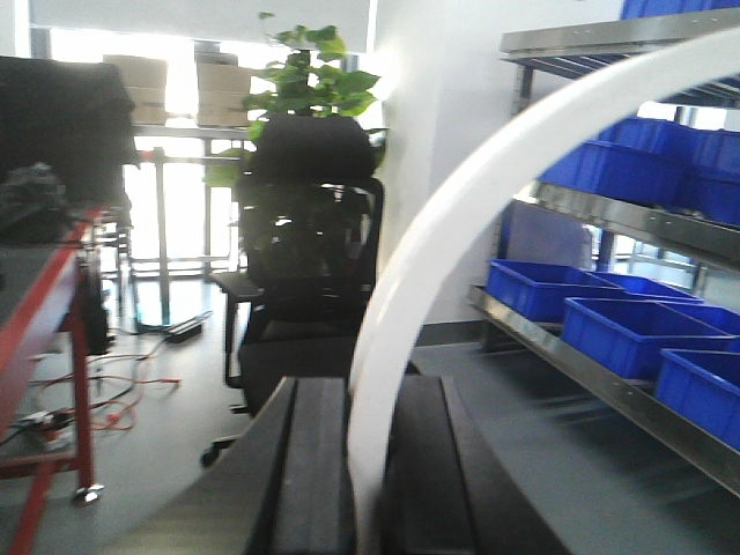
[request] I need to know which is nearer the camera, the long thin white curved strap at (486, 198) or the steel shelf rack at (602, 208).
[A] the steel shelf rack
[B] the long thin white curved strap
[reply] [B] the long thin white curved strap
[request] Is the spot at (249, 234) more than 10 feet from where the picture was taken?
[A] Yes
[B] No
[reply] [B] No
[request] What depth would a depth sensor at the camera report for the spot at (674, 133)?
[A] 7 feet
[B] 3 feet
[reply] [A] 7 feet
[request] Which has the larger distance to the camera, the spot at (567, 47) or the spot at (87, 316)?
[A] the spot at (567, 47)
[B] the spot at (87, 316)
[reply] [A] the spot at (567, 47)
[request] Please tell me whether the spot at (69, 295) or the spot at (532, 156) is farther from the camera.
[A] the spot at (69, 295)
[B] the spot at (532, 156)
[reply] [A] the spot at (69, 295)
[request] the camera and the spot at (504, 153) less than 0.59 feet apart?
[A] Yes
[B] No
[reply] [A] Yes
